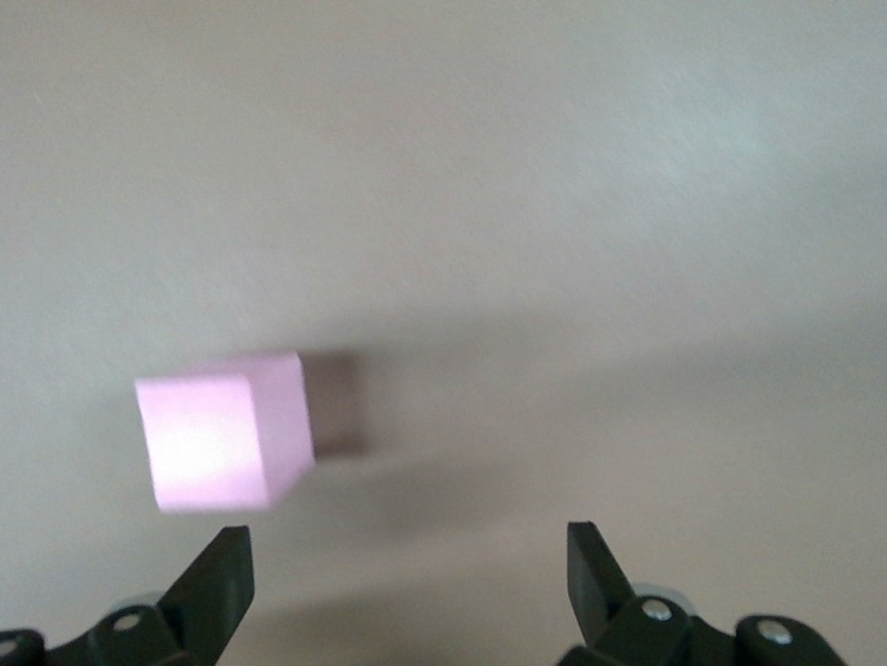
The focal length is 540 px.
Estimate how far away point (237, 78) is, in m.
0.28
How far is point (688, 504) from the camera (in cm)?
28.8
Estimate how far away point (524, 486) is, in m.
0.30
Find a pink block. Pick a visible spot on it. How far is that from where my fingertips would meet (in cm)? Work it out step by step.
Where the fingertips would meet: pixel (411, 530), depth ≈ 16.4 cm
Pink block: pixel (226, 423), depth ≈ 24.6 cm
Ahead = object depth - fingertip depth = 24.6 - 16.4 = 8.2 cm
Right of the fingertips ≈ -9.0 cm
Down from the fingertips ≈ -1.9 cm
Total distance = √(ahead² + right² + down²) = √(8.2² + (-9.0)² + (-1.9)²) = 12.3 cm
